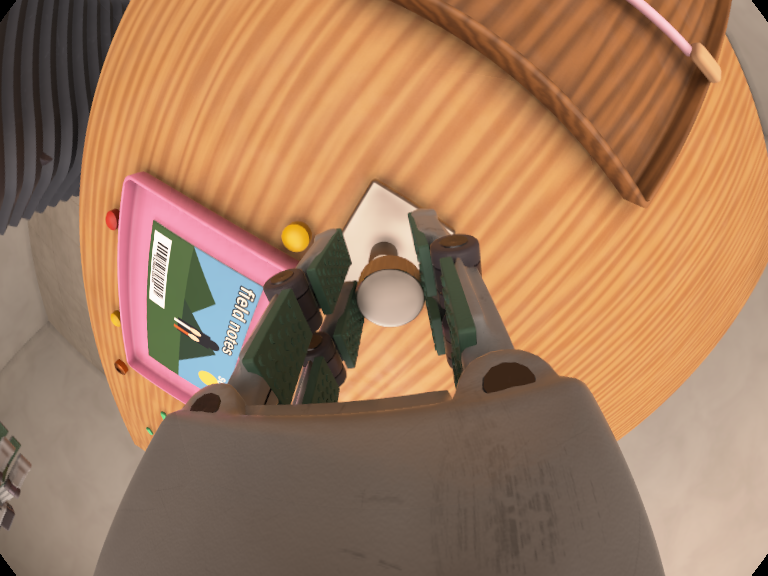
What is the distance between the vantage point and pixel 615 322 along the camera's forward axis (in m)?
0.308

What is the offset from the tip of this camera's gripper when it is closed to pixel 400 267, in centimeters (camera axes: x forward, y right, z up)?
(0.3, 0.8, 0.7)

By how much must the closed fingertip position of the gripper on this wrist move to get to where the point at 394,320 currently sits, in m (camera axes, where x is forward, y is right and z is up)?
(0.014, 0.005, -0.019)

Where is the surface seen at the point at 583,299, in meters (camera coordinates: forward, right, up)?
(0.291, 0.250, -0.014)

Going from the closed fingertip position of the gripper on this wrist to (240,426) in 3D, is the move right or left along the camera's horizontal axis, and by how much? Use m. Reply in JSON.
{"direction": "left", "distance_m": 0.024}

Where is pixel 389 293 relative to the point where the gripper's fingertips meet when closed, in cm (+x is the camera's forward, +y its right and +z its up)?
(0.6, 0.2, -0.5)

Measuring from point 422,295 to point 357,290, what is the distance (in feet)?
0.103

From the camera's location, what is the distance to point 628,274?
26.9 cm

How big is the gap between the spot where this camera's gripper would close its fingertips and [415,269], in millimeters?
21

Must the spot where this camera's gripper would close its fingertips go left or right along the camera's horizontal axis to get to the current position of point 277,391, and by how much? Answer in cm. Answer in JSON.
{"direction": "left", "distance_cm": 2.7}

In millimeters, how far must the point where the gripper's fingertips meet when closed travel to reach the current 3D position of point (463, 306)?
74

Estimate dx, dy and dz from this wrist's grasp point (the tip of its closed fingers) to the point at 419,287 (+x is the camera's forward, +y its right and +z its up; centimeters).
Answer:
(0.3, 1.7, -0.3)

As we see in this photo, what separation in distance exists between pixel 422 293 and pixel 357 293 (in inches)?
1.23

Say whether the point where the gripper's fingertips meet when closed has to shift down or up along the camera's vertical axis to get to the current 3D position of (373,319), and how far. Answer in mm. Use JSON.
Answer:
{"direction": "down", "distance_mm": 19}

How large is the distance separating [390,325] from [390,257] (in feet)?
0.114

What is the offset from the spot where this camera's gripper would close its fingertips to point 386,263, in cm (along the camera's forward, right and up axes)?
(0.4, 0.1, 0.9)

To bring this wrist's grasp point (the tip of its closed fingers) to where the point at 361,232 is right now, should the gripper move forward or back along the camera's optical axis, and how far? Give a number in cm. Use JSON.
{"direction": "forward", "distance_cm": 12.0}

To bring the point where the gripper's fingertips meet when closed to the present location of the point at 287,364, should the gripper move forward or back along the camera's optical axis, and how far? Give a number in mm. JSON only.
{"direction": "back", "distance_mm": 57}

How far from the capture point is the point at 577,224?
0.805 feet

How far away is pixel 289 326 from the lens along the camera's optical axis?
8.0cm
